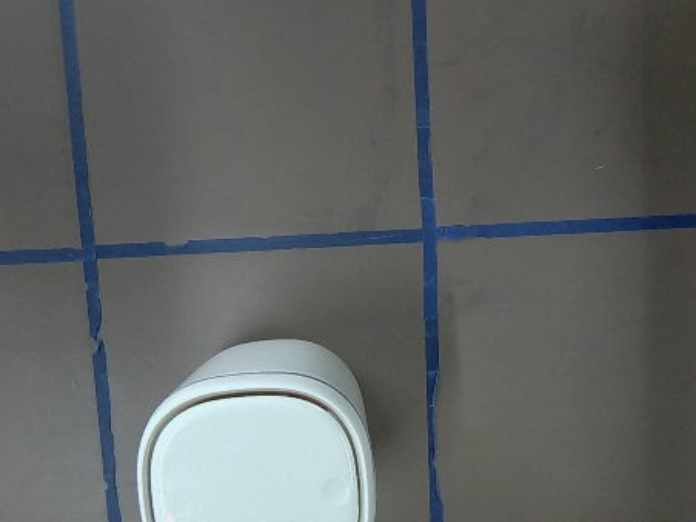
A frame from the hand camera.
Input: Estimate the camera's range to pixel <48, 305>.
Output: about 51.9 cm
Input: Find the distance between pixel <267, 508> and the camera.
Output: about 39.6 cm
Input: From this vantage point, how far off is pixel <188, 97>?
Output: about 50.0 cm
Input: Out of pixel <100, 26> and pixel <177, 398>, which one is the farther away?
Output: pixel <100, 26>
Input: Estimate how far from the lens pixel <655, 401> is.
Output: about 52.4 cm
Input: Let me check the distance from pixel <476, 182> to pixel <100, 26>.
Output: about 27.9 cm
